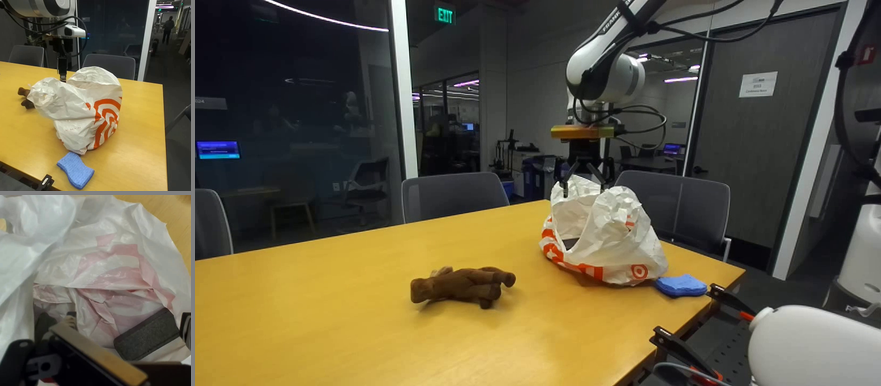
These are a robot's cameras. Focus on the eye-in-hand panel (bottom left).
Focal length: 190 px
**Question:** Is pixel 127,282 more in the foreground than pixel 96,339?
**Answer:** Yes

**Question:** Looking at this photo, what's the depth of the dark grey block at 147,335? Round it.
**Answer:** Approximately 37 cm.

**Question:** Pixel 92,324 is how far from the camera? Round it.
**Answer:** Close to 39 cm.

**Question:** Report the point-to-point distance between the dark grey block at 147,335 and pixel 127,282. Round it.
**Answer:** Close to 11 cm.

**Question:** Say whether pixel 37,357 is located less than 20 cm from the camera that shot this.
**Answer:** Yes

